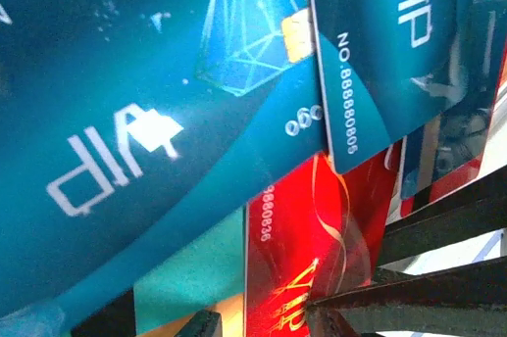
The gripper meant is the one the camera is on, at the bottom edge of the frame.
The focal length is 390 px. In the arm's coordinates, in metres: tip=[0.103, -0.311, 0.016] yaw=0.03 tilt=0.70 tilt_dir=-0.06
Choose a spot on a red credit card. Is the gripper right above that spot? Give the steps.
Red credit card: at (317, 222)
Going straight down, the gripper lands at: (244, 308)
Gap right in the picture ≈ 0.024 m
Gap up in the picture ≈ 0.018 m
Picture right, in the arm's axes = (cos(yaw), sin(yaw)) = (cos(0.03), sin(0.03)) = (1.000, 0.030)
Picture up, in the arm's axes = (-sin(yaw), cos(yaw)) = (-0.030, 1.000)
Move = gap right × picture right + gap up × picture up = 0.024 × (1.000, 0.030) + 0.018 × (-0.030, 1.000) = (0.023, 0.019) m
Goal = tip + move = (0.103, -0.311) + (0.023, 0.019) = (0.126, -0.292) m
Distance to move = √(0.023² + 0.019²) = 0.030 m
Lined up (within 0.02 m)? 0.030 ≥ 0.02, so no
